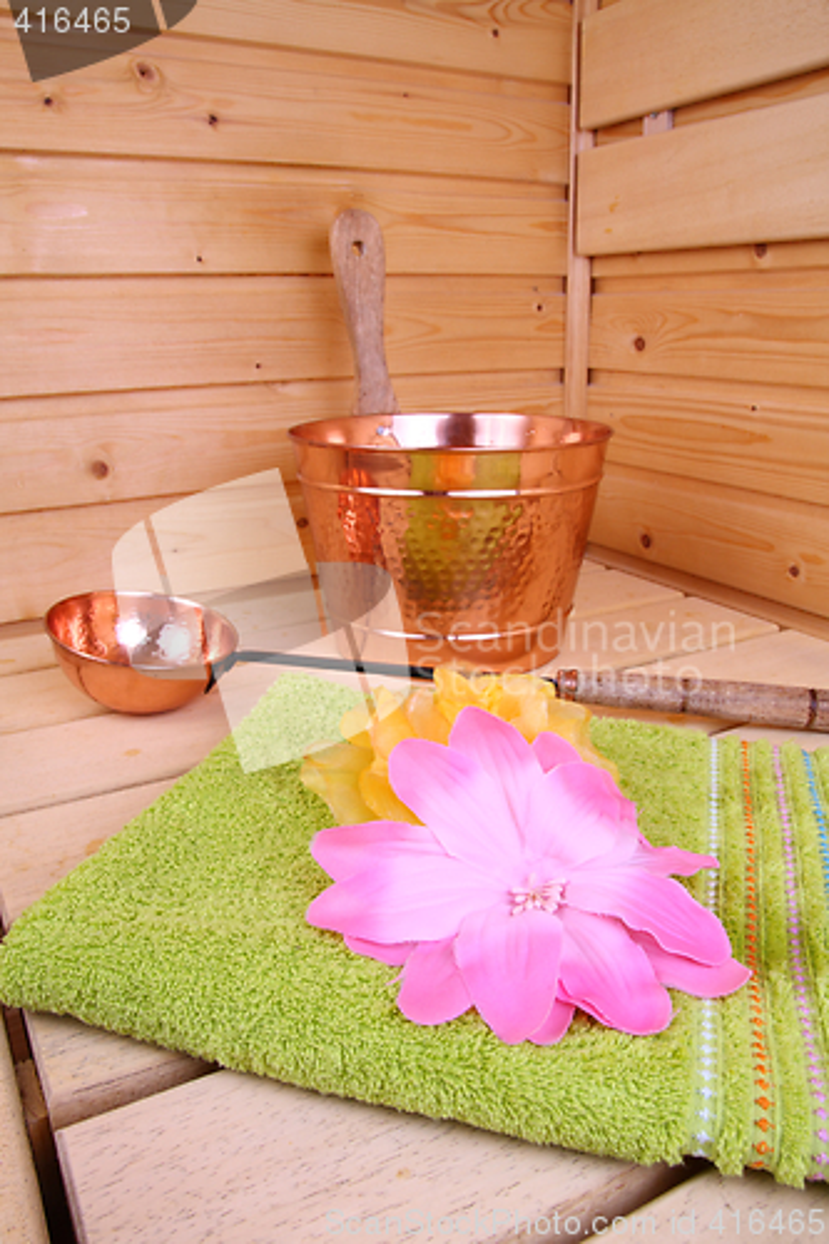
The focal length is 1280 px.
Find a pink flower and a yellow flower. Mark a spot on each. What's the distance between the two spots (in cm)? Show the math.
Pink flower: pixel (521, 891), depth ≈ 64.5 cm
Yellow flower: pixel (434, 722), depth ≈ 70.8 cm
Offset in the image plane ≈ 9.1 cm
Depth offset = 70.8 - 64.5 = 6.3 cm
Total distance = sqrt(offset in the image plane^2 + depth offset^2) = sqrt(9.1^2 + 6.3^2) = 11.1 cm
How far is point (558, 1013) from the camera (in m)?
0.609
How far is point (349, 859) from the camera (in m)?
0.663
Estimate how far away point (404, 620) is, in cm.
97.6
